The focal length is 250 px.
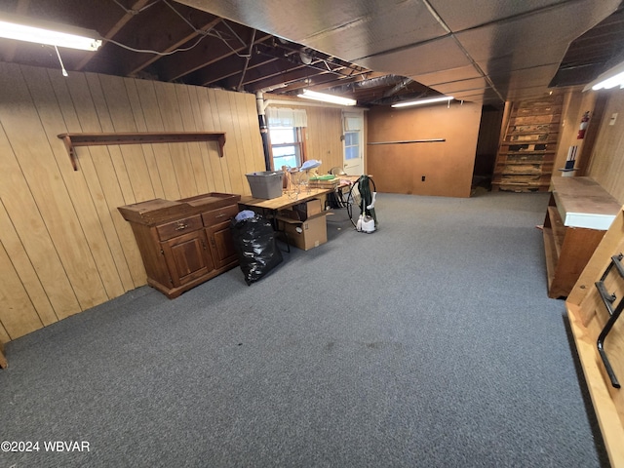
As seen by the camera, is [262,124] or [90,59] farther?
[262,124]

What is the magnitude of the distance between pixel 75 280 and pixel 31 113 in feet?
4.85

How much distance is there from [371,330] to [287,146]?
3.97 meters

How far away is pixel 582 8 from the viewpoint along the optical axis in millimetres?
1226

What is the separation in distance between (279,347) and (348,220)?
3.22 m

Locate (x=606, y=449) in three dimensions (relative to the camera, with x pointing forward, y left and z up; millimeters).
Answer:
(1110, -1296, -949)

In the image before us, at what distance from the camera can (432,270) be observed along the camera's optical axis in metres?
2.82

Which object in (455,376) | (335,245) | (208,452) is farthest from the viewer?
(335,245)

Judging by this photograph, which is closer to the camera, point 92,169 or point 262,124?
point 92,169

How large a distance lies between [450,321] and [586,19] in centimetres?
201

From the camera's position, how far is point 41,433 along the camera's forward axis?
141 centimetres

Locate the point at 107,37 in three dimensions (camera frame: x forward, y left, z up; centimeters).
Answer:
(175, 141, 136)

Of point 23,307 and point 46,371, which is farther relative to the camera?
point 23,307

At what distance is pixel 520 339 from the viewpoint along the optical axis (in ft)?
5.94

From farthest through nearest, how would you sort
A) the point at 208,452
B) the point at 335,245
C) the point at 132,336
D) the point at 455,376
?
the point at 335,245, the point at 132,336, the point at 455,376, the point at 208,452

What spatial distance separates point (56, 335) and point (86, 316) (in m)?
0.26

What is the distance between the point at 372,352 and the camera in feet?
5.87

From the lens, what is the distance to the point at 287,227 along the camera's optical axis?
145 inches

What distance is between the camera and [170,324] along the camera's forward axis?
87.6 inches

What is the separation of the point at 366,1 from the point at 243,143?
286cm

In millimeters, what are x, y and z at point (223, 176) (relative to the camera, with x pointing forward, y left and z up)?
(3529, 1232, 797)

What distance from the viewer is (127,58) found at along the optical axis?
2.41 m

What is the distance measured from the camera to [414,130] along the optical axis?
6141 mm
